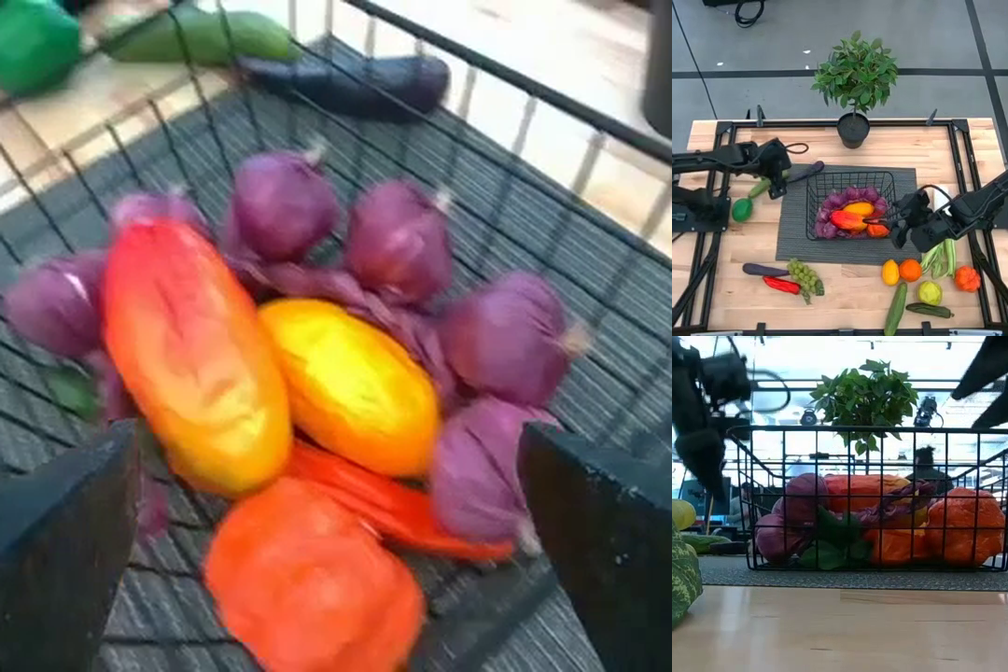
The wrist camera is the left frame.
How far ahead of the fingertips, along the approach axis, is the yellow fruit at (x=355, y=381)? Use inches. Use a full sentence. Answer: The forward distance from the fingertips along the gripper's axis to the yellow fruit at (x=355, y=381) is 4.7 in.
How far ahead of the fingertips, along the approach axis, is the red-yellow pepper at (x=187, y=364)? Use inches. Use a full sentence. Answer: The forward distance from the fingertips along the gripper's axis to the red-yellow pepper at (x=187, y=364) is 4.1 in.
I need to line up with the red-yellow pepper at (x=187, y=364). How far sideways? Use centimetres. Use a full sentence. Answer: Laterally, the red-yellow pepper at (x=187, y=364) lies away from the gripper tips by 4.5 cm left.
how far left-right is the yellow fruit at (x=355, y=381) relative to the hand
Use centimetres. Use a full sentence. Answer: With respect to the gripper tips, the lateral displacement of the yellow fruit at (x=355, y=381) is 1.7 cm right.
